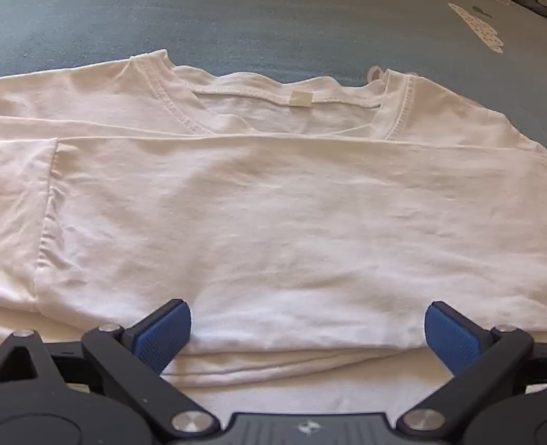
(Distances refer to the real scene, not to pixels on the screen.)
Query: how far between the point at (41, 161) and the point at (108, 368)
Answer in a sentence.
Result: It's about 141 mm.
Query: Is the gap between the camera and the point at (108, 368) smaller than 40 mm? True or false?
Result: false
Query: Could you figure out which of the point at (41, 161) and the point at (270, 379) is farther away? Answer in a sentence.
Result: My answer is the point at (41, 161).
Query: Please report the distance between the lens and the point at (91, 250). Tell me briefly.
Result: 159 mm from the camera.
